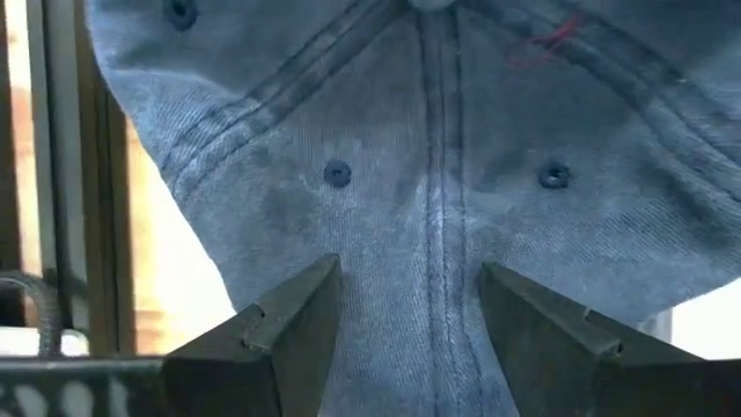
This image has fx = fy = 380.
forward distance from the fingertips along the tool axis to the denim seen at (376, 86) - 1 in.
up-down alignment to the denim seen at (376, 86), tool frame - Up by 2 in.
